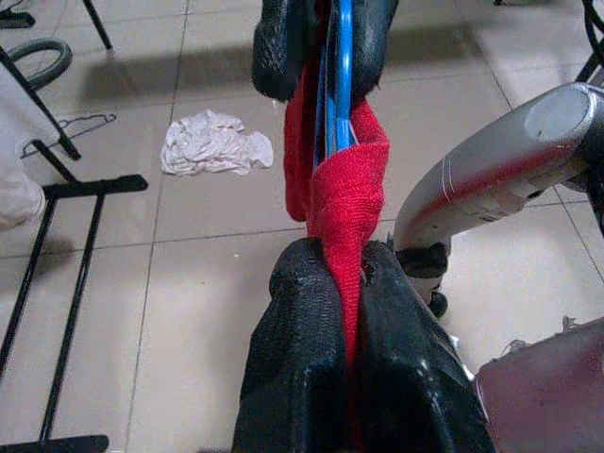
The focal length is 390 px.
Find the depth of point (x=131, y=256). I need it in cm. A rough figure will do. roughly 103 centimeters
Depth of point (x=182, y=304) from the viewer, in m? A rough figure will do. roughly 0.96 meters
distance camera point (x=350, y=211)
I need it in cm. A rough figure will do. roughly 7 centimeters
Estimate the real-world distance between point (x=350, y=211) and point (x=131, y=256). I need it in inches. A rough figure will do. roughly 42 inches
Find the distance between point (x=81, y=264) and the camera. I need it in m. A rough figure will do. roughly 1.02 meters
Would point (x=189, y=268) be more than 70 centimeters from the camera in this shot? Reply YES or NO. YES
